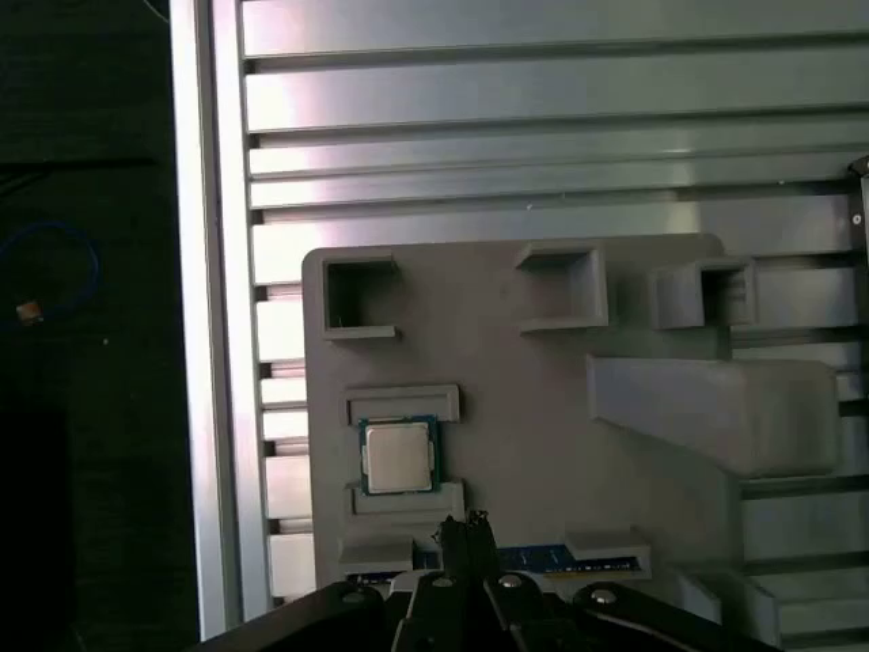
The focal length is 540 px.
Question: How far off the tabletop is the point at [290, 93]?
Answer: It's 0 millimetres up.

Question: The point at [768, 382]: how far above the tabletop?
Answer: It's 142 millimetres up.

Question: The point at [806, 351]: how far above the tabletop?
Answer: Its height is 0 millimetres.

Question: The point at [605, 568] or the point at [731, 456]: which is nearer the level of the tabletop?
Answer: It's the point at [605, 568].

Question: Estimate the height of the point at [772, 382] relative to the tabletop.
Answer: Its height is 142 millimetres.

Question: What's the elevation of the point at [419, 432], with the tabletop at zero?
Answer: It's 15 millimetres up.

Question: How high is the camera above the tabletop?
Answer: It's 275 millimetres up.

